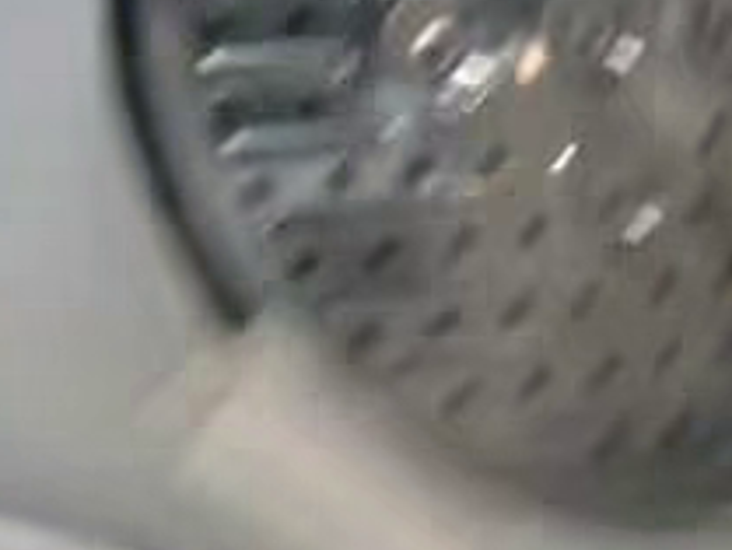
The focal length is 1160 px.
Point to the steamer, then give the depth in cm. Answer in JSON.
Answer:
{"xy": [625, 110], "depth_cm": 37.2}

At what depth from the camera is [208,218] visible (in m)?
0.327

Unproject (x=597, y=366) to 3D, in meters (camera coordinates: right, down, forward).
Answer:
(0.074, 0.029, 0.365)

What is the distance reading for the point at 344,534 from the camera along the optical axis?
284mm

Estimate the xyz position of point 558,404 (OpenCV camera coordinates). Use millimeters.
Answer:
(61, 41, 360)

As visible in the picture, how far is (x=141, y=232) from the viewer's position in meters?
0.472

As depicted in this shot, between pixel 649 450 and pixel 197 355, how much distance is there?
0.193 metres

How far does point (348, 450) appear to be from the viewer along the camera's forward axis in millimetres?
282

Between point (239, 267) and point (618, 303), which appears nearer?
point (239, 267)

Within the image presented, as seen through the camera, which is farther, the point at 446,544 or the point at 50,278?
the point at 50,278

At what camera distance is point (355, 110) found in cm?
34.5

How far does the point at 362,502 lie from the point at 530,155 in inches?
5.19

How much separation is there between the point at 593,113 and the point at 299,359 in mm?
143

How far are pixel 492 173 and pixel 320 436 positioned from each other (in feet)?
0.377

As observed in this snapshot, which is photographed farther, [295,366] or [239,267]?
[239,267]

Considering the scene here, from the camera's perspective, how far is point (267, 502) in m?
0.280

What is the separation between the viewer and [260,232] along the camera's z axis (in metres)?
0.333

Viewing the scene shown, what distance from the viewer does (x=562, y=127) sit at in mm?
366
